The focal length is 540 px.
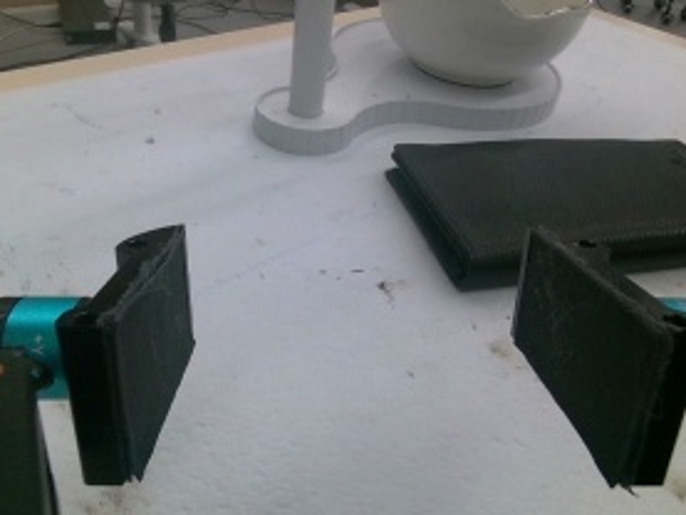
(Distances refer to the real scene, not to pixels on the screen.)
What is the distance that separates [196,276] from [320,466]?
92 millimetres

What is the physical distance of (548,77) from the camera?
0.396 metres

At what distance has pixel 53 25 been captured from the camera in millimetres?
1822

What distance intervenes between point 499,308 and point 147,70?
27.3 cm

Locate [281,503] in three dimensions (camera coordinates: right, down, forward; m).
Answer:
(-0.018, 0.069, 0.149)

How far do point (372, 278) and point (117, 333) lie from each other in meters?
0.162

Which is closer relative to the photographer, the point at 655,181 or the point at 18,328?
the point at 18,328

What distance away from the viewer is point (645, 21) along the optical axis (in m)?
3.056

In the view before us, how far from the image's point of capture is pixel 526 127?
36.4 centimetres

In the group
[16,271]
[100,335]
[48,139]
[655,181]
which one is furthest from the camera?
[655,181]

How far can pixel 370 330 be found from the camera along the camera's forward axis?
0.673ft

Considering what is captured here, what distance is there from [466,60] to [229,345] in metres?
0.244

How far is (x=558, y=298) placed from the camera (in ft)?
0.326

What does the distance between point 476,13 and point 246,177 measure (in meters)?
0.164

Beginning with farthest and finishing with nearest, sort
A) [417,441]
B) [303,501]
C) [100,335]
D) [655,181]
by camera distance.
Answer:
1. [655,181]
2. [417,441]
3. [303,501]
4. [100,335]

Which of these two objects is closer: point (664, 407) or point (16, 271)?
point (664, 407)

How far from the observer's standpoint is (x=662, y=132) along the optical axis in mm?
391

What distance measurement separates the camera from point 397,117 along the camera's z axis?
337 millimetres

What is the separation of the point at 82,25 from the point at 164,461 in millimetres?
1998

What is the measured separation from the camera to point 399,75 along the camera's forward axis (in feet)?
1.193

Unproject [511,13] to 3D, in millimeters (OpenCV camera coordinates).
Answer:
(94, -138, 308)

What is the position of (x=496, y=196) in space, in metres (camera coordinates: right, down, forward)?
(0.072, -0.029, 0.258)

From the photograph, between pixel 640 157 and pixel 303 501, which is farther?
pixel 640 157
